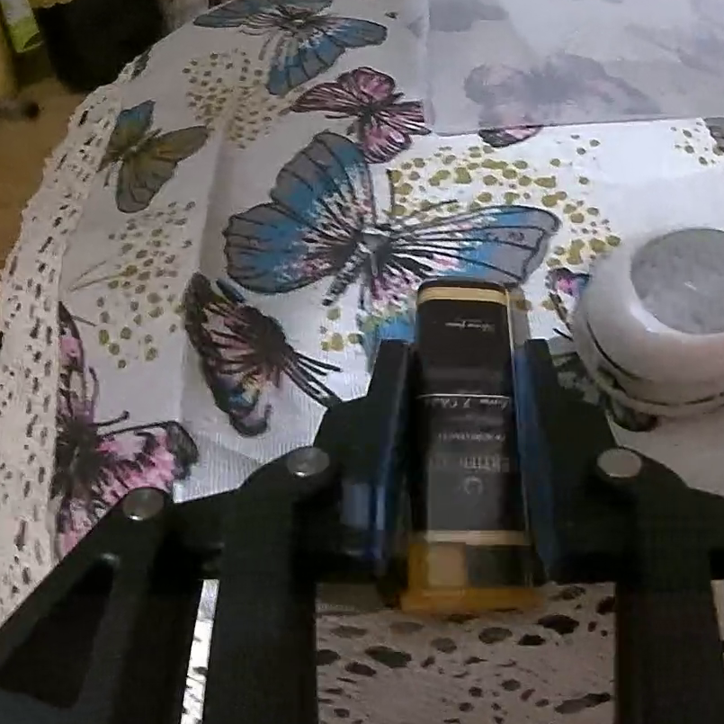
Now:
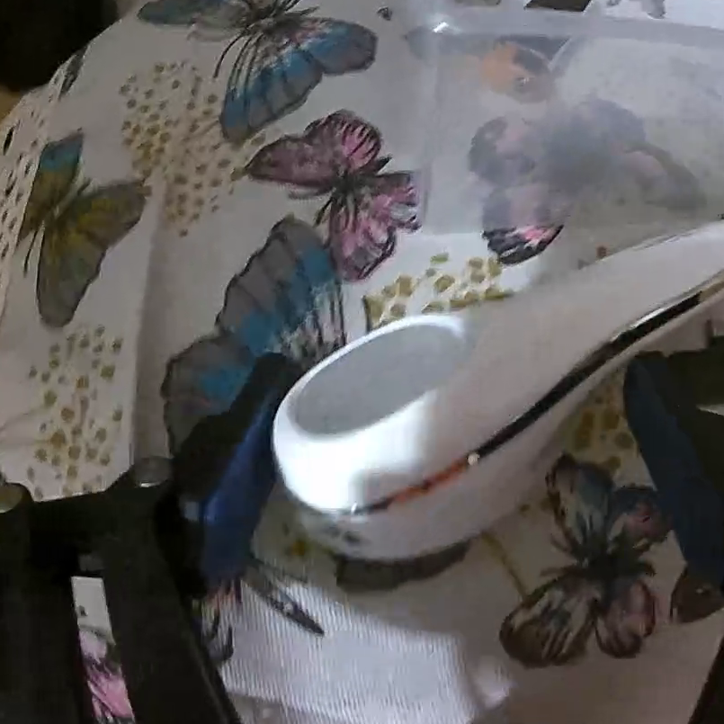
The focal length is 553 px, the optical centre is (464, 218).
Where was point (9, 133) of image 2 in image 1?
[84, 113]
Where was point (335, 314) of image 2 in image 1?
[365, 182]
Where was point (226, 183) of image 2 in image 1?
[275, 118]
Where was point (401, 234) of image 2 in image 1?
[415, 137]
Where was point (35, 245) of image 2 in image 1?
[114, 169]
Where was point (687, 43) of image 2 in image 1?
out of view
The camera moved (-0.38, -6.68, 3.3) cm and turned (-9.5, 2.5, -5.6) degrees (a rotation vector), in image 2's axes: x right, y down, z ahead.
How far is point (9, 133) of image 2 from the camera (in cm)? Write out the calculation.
Same point in image 1: (84, 113)
Lens distortion: too large to triangulate
Estimated depth ≈ 15.4 cm
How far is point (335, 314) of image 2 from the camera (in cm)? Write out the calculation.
Same point in image 1: (365, 182)
Lens distortion: small
With the camera's turn undone = (365, 182) rotated by (9.5, -2.5, 5.6) degrees = (346, 76)
Shift in y = 76 - 314 = -238 px
Pixels from centre = 76 - 218 = -142 px
Depth = (focal length × move down - pixels from centre × move ahead) / shift = (553 × (-6.68) - (-142) × 3.3) / (-238) = (-3694.04 - (-468.6)) / (-238) = -3225.44 / (-238) = 13.6 cm
